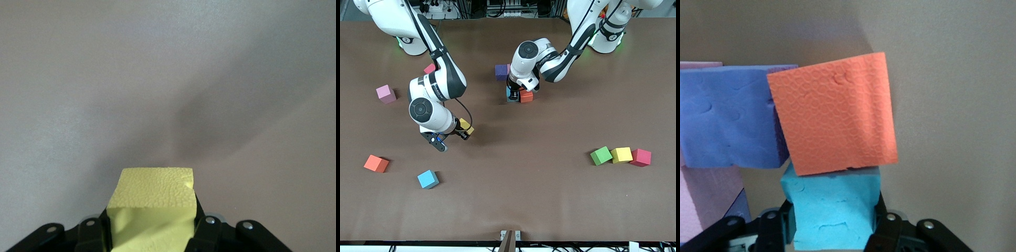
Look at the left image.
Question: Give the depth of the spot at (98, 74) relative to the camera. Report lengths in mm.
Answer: 235 mm.

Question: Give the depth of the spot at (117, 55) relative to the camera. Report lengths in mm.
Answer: 229 mm.

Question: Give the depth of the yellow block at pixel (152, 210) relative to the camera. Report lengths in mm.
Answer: 119 mm.

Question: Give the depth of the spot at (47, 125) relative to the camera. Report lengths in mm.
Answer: 251 mm.

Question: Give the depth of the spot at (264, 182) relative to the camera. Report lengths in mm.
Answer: 279 mm.

